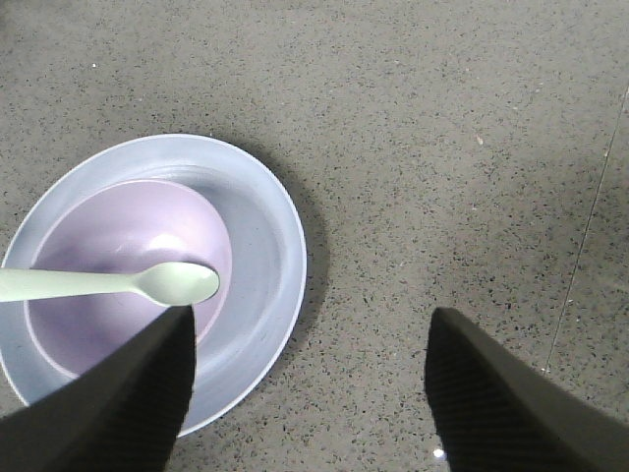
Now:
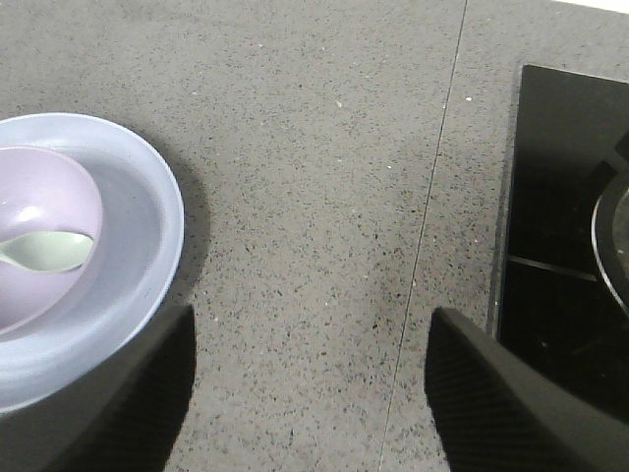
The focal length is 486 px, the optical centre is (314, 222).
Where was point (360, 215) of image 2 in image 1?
[492, 278]
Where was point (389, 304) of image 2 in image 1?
hidden
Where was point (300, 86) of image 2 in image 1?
[436, 114]
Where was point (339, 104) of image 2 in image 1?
[480, 140]
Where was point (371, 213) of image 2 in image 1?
[506, 278]
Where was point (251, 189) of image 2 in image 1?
[373, 231]
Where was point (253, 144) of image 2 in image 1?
[379, 179]
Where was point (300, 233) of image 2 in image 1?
[422, 290]
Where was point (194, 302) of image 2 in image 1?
[307, 351]
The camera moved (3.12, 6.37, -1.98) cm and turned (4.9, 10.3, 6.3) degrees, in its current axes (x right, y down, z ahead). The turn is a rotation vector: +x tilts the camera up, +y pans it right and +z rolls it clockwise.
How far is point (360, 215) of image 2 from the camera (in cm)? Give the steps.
Match in image 1: (492, 278)
Lens distortion: small
With the camera's turn undone = (492, 278) rotated by (-4.9, -10.3, -6.3) degrees = (407, 302)
Parallax in y = 302 − 215 = 87 px
Pixels from centre = 302 − 222 = 80 px
Depth = (focal length × move down − pixels from centre × move ahead) / parallax = (486 × 6.37 − 80 × (-1.98)) / 87 = (3095.82 − (-158.4)) / 87 = 3254.22 / 87 = 37.4 cm
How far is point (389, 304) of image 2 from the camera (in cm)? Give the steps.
Match in image 1: hidden, so can't triangulate
Depth ≈ 33.6 cm
